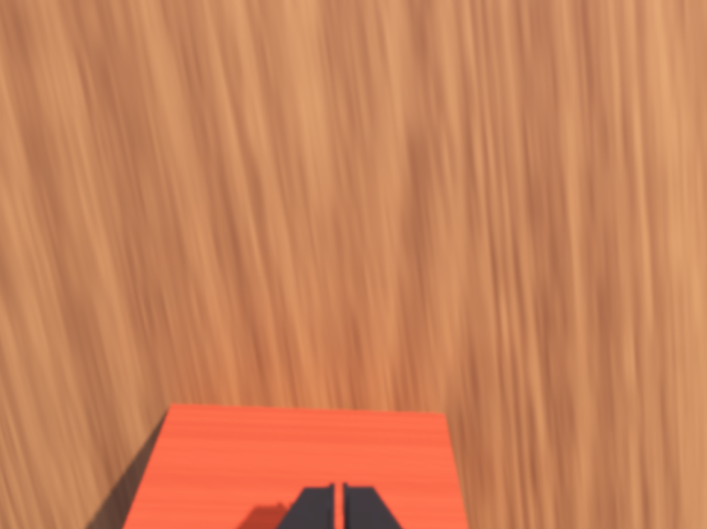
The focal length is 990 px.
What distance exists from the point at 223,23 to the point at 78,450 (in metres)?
0.087

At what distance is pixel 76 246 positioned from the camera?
7.13 inches

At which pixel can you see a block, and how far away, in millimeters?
[252, 482], 165 millimeters

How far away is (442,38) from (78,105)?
64 mm

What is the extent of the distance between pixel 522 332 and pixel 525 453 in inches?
1.01

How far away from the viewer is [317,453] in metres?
0.175

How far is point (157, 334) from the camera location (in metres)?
0.186

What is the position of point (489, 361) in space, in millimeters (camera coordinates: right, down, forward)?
(26, 18, 189)

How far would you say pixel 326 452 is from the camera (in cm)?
17.5

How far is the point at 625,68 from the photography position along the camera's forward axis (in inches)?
6.76

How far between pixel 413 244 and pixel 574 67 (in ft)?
0.138

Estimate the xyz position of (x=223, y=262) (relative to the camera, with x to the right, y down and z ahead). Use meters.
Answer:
(-0.024, 0.000, 0.182)

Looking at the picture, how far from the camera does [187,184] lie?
0.178m

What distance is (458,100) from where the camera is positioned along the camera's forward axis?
6.82 inches

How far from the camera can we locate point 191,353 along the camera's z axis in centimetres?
18.8
